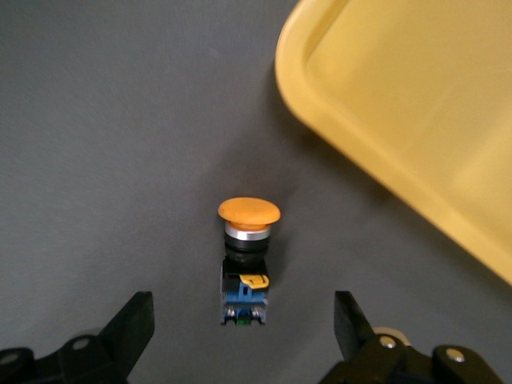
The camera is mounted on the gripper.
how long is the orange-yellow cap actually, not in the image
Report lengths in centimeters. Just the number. 3.7
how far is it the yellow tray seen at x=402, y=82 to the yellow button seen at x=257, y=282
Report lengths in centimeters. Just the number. 16.2
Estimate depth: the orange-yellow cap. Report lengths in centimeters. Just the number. 18.3
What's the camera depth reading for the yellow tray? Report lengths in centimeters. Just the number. 20.6
